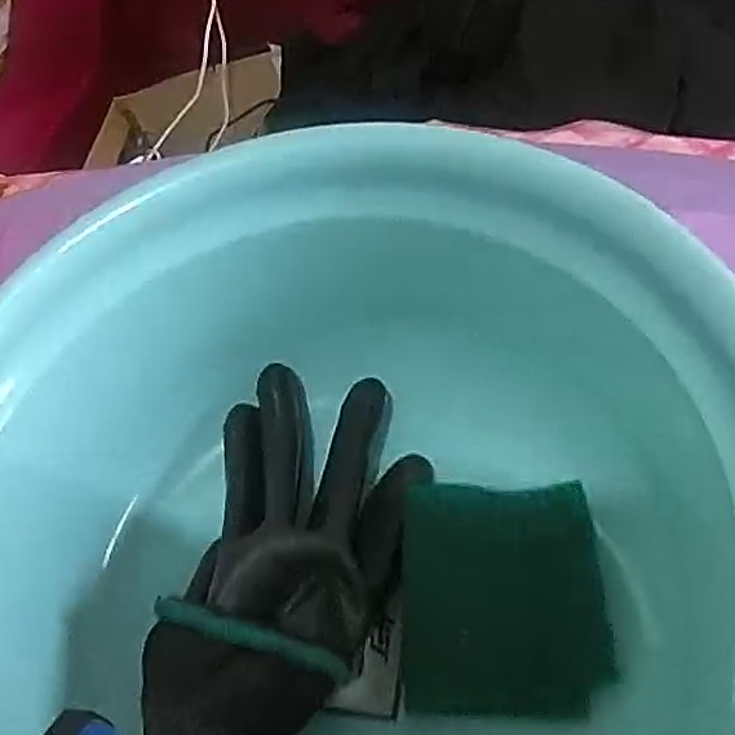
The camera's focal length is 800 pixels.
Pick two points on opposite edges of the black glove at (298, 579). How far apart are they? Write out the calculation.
Real size: about 5.7 cm
Opposite edges: (212, 546), (380, 610)
Apparent size = sqrt((380 - 212)^2 + (610 - 546)^2) = 180 px
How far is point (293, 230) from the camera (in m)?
0.251
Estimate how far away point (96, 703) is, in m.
0.252
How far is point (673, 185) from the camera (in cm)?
33.0
